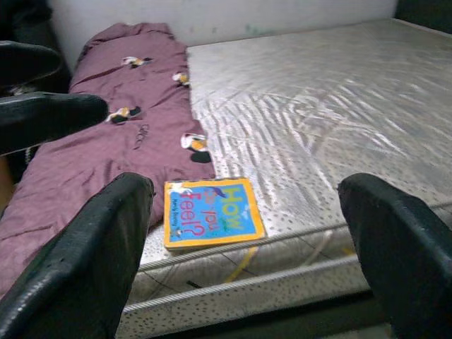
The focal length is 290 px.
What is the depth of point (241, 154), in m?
0.741
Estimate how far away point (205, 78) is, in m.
1.175
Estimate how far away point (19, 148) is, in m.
0.152
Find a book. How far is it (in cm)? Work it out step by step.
Pixel: (207, 212)
Edge pixels: (164, 215), (258, 211)
Size in the image = sqrt((258 - 164)^2 + (215 - 211)^2) = 94 px
Real size: about 18.5 cm
Distance from the camera = focal length * real size / size in the image = 290 * 18.5 / 94 = 57.1 cm
